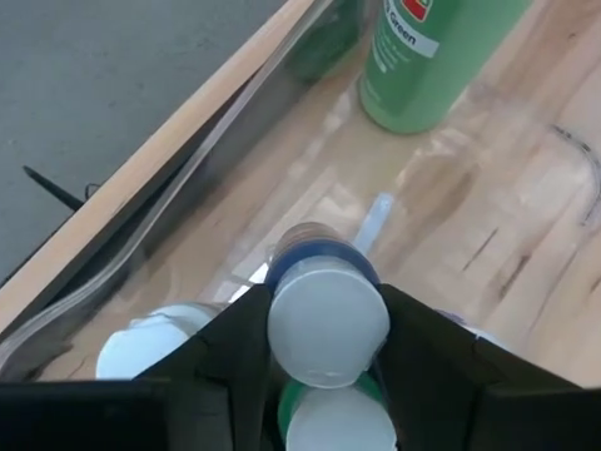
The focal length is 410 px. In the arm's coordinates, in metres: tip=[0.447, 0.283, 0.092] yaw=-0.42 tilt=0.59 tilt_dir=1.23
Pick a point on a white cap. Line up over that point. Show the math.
White cap: pixel (326, 307)
Going straight down, the gripper lands at: (331, 301)
Offset right in the image ≈ -0.002 m
Offset up in the image ≈ -0.002 m
Image right, in the arm's axes = (cos(yaw), sin(yaw)) = (cos(-0.42), sin(-0.42)) = (0.913, -0.408)
Image up, in the arm's axes = (-sin(yaw), cos(yaw)) = (0.408, 0.913)
Move = offset right · image right + offset up · image up = -0.002 · (0.913, -0.408) + (-0.002) · (0.408, 0.913) = (-0.003, -0.001) m
Target = tip + move = (0.447, 0.283) + (-0.003, -0.001) = (0.444, 0.282) m
Length of the move = √((-0.003)² + (-0.001)²) = 0.003 m
Lined up already (within 0.02 m)? 0.003 < 0.02, so yes
